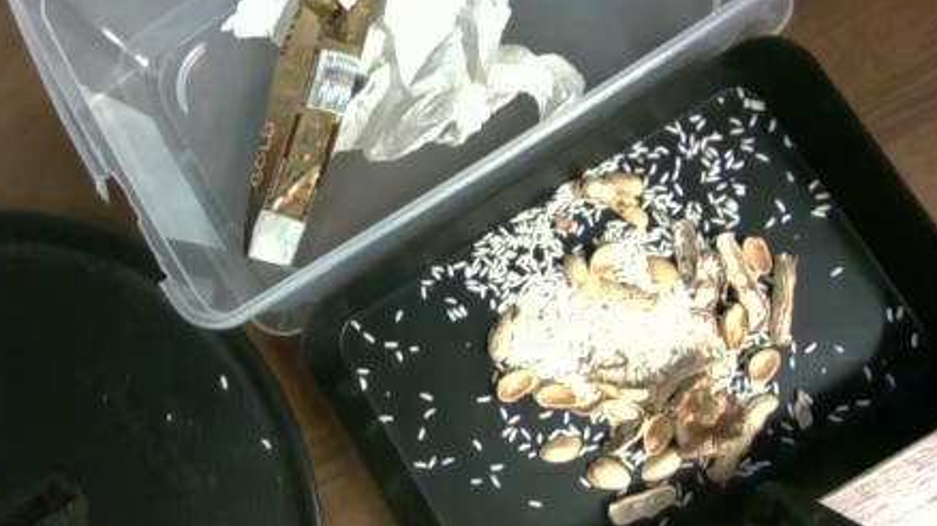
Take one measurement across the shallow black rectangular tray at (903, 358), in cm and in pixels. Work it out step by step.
Actual size ≈ 27.3 cm
Opposite edges: (388, 499), (907, 193)
Size in the image = √((907 − 388)² + (499 − 193)²) = 602 px
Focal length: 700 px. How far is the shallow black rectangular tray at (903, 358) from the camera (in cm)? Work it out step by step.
Distance = focal length × actual size ÷ size in the image = 700 × 27.3 ÷ 602 = 31.7 cm
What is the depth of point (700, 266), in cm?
34.0
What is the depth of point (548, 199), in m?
0.355
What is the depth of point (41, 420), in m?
0.373
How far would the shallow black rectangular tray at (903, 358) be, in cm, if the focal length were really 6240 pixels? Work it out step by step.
Distance = focal length × actual size ÷ size in the image = 6240 × 27.3 ÷ 602 = 283.0 cm
